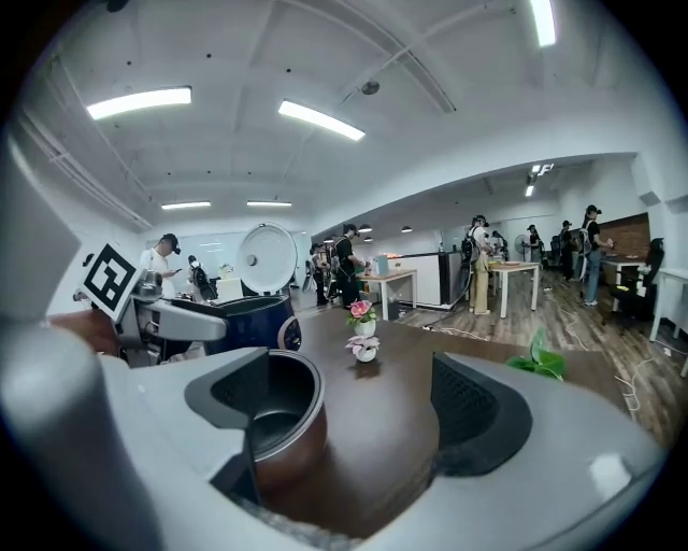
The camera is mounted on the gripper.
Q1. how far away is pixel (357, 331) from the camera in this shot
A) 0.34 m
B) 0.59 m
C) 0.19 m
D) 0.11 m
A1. B

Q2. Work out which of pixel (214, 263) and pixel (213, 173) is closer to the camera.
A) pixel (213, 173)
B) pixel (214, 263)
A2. A

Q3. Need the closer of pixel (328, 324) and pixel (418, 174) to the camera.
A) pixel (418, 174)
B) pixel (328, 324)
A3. B

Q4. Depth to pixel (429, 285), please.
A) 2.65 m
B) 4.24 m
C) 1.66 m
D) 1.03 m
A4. A

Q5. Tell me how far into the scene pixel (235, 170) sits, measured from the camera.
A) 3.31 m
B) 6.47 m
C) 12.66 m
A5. A

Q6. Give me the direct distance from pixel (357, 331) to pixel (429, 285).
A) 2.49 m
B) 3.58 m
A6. A

